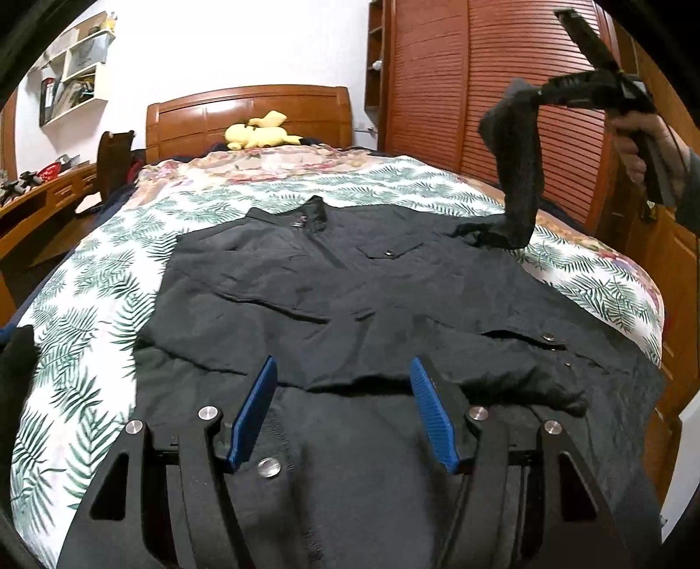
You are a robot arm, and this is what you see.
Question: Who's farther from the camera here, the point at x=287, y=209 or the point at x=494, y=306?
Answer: point at x=287, y=209

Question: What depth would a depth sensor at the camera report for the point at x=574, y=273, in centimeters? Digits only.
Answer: 37.3

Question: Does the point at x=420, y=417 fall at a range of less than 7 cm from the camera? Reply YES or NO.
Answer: NO

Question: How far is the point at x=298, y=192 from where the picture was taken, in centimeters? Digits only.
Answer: 71.9

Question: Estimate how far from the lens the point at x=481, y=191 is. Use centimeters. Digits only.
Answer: 70.6

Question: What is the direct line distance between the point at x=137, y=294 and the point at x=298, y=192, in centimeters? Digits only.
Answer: 53.9

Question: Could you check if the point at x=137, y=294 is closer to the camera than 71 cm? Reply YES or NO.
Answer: YES

